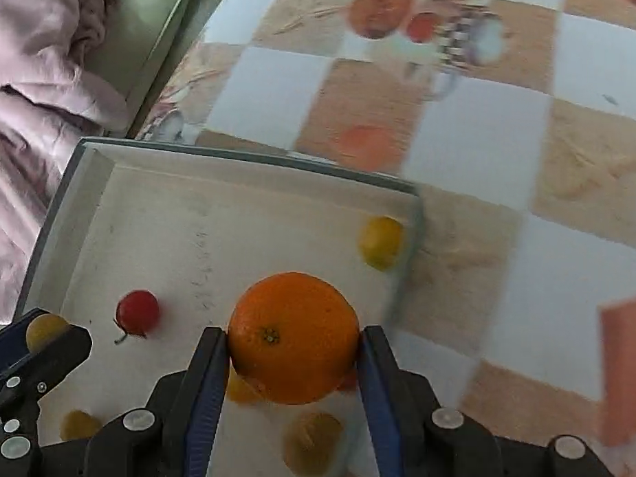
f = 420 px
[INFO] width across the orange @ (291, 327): 1.4 inches.
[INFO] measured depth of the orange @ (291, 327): 4.2 inches.
